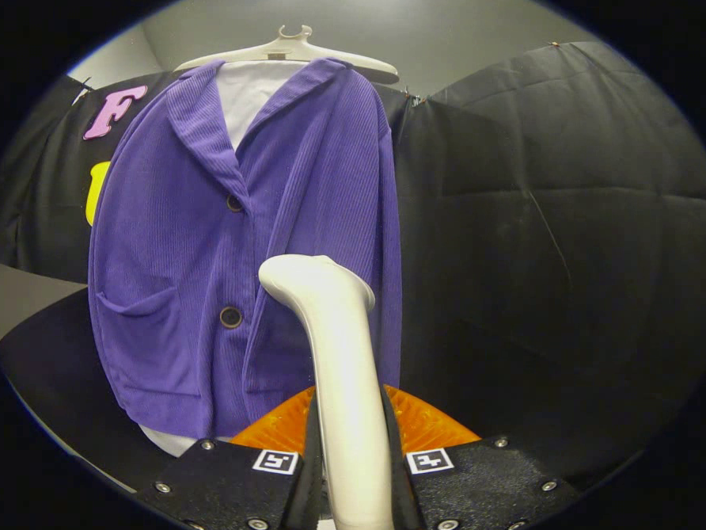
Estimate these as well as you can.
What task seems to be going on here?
The gripper seems to be using a handheld steamer on hanging clothing.
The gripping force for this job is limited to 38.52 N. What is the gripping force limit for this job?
38.52 N
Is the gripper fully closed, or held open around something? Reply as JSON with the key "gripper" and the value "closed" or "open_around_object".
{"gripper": "open_around_object"}
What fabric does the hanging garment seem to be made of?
Ribbed corduroy
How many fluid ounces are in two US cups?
There are 16 US fluid ounces in two US cups.
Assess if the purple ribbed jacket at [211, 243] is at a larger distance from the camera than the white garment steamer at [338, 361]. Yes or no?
Yes
